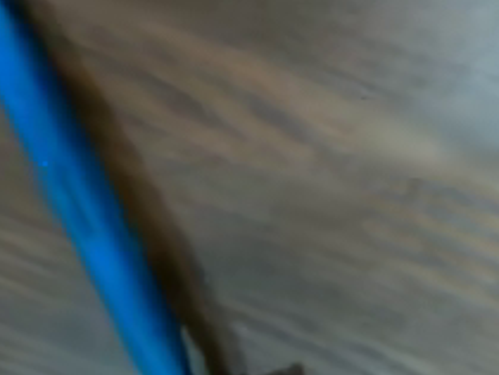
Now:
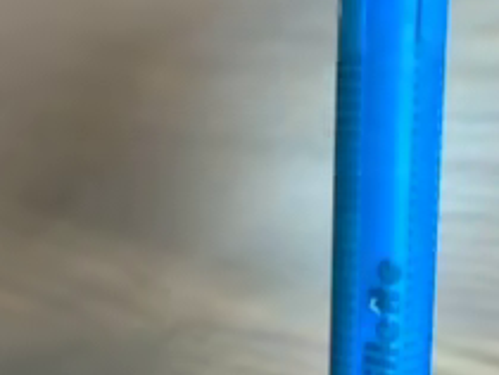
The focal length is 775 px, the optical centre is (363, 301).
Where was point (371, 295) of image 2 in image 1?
moved
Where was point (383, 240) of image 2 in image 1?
moved
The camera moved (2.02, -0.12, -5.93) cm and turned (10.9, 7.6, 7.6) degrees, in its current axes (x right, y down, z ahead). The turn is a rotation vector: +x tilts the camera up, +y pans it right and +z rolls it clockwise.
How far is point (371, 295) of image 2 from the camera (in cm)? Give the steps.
Same point in image 1: it moved, so can't triangulate
Estimated depth: about 7.3 cm
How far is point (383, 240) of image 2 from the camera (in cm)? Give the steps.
Same point in image 1: it moved, so can't triangulate
Estimated depth: about 7.3 cm
